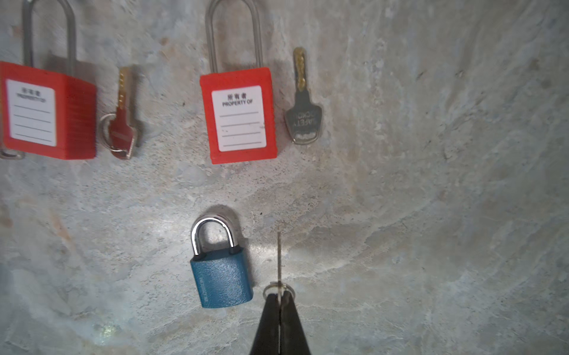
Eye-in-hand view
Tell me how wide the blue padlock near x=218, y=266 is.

That'd be about 3.7cm.

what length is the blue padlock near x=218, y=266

close to 6.1cm

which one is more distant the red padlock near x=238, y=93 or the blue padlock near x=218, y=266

The blue padlock is farther.

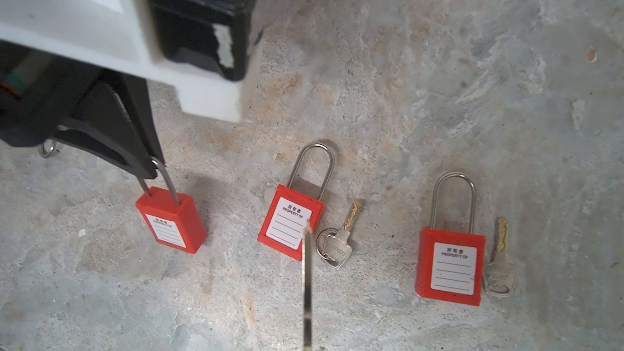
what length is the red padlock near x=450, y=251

close to 9.1cm

